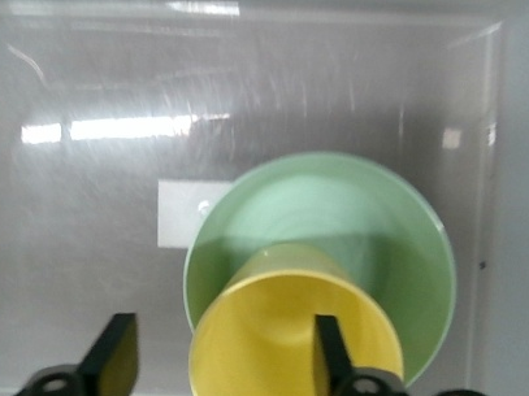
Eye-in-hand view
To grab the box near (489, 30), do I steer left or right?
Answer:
It's right for the box near (489, 30).
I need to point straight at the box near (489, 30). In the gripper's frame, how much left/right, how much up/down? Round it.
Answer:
Move 5 in to the right and 5 in up.
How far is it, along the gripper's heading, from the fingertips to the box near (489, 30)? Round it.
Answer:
4 in from the fingertips.
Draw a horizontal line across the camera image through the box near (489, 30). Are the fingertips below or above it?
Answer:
The fingertips appear below the box near (489, 30) in the camera image.
